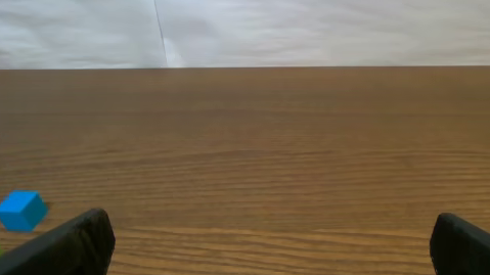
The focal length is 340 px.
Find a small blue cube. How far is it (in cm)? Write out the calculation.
Location: (21, 210)
Endpoints: (7, 196), (36, 224)
Size in pixels = √((36 − 7)² + (224 − 196)²) = 40 px
Actual size ≈ 3.8 cm
Distance = focal length × actual size / size in pixels = 340 × 3.8 / 40 = 32.3 cm
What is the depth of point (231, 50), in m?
0.625
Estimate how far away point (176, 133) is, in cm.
45.4
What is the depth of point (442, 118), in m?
0.466
